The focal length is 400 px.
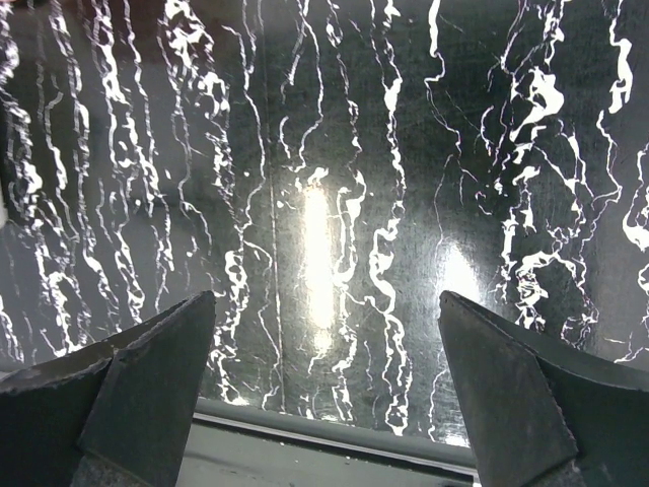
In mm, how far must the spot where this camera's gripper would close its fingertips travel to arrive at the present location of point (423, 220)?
250

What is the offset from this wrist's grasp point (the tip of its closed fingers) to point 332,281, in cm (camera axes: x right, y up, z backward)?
(0.6, -1.6, -27.3)

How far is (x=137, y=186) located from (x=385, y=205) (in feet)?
0.984

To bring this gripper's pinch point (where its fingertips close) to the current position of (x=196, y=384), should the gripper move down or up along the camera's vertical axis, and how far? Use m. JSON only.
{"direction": "down", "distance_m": 0.025}

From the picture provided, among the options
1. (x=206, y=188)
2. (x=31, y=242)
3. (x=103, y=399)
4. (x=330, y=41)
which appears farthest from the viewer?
(x=31, y=242)

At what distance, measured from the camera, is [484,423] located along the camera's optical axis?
0.109 metres

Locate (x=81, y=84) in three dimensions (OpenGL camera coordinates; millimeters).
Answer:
(-292, 193, -464)

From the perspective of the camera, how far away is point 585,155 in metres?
0.323

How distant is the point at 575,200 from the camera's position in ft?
1.093

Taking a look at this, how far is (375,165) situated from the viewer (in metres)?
0.379

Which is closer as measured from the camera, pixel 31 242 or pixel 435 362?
pixel 435 362

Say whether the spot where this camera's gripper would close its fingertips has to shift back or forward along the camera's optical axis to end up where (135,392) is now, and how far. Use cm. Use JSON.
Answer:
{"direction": "back", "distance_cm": 5.9}

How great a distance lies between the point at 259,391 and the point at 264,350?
5.8cm

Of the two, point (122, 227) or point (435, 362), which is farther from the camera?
point (122, 227)

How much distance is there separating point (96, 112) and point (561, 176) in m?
0.501

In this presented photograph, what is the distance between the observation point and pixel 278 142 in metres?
0.405

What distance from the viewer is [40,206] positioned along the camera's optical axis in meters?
0.533

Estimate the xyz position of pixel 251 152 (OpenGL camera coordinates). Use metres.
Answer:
(-0.080, 0.100, -0.416)

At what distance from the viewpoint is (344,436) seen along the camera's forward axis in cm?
46.9

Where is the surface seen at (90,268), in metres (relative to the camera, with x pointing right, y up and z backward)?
(-0.320, -0.028, -0.530)

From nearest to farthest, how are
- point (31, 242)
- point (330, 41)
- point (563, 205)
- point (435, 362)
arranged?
point (563, 205), point (330, 41), point (435, 362), point (31, 242)

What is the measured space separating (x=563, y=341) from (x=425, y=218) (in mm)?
170

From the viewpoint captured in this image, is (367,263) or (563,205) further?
(367,263)

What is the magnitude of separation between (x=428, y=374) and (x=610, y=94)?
0.977 ft

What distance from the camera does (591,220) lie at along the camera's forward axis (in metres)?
0.333

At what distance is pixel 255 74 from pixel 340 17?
0.099 meters

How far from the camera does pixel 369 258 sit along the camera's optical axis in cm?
40.3
